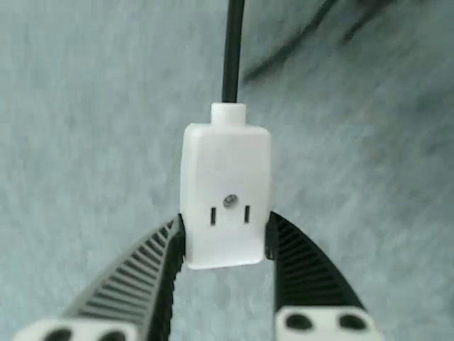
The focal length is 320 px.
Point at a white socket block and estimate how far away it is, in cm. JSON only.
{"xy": [227, 177], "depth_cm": 11.7}
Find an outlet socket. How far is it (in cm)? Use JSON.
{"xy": [227, 192], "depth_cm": 11.8}
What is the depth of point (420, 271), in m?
0.21
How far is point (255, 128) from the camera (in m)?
0.12
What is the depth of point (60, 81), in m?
0.28
